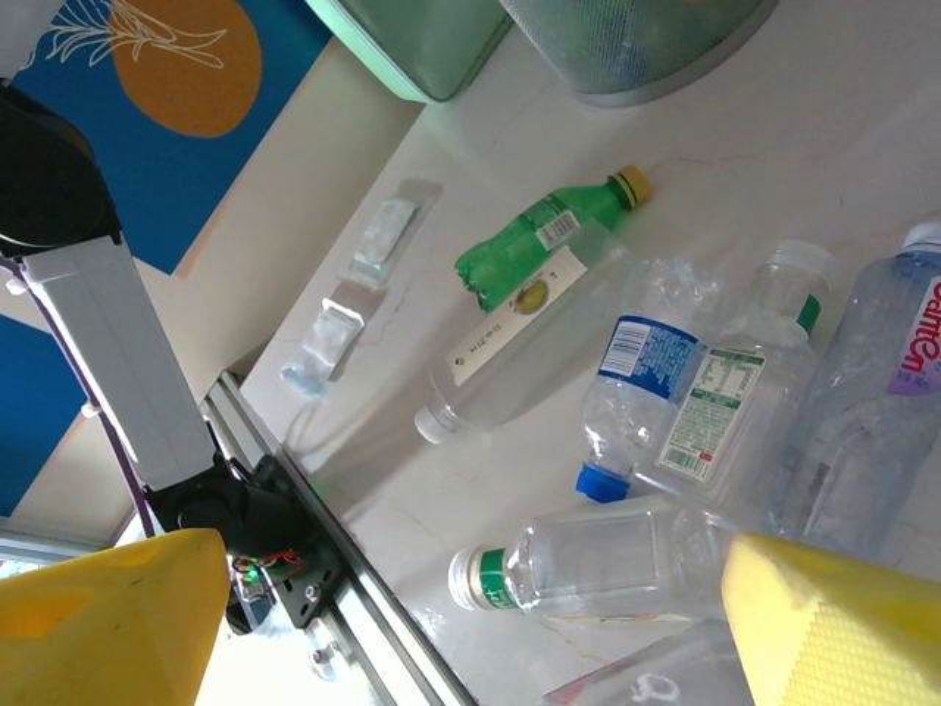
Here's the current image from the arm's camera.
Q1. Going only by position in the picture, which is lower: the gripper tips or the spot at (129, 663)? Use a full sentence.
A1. The spot at (129, 663) is lower in the picture.

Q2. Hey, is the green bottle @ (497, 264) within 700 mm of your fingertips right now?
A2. Yes

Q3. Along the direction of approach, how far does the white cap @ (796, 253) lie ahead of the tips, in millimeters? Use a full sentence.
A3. Projected onto the approach axis, the distance from the fingertips to the white cap @ (796, 253) comes to 244 mm.

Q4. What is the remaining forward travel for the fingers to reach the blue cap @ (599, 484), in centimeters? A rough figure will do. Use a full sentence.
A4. Along the gripper's pointing direction, the blue cap @ (599, 484) lies ahead of the fingertips by 20 cm.

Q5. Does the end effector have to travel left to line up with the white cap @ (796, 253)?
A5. No

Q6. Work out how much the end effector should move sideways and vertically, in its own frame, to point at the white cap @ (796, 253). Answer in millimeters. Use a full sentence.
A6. The alignment correction needed for the white cap @ (796, 253) in the gripper's own frame is 180 mm right and 22 mm down.

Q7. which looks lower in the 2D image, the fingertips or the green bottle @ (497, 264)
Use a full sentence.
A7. The fingertips are lower in the 2D image.

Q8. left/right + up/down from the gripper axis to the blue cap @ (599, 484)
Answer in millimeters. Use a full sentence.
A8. To center the blue cap @ (599, 484) on the tool axis, the gripper moves 75 mm right and 152 mm down.

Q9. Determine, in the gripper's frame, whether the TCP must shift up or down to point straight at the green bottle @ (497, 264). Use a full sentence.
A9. To aim directly at the green bottle @ (497, 264), the end effector must shift, in its own frame, down.

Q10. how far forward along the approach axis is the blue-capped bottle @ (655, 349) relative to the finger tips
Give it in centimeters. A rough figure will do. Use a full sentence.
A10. Depth-wise, along the approach, the blue-capped bottle @ (655, 349) lies in front of the fingers by 23 cm.

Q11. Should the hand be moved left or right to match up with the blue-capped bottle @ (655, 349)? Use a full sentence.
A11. In this image, the blue-capped bottle @ (655, 349) sits on the gripper's right.

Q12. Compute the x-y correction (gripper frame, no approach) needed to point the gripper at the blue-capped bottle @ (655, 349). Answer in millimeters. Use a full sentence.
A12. The in-plane displacement from the gripper axis to the blue-capped bottle @ (655, 349) amounts to 106 mm right and 77 mm down.

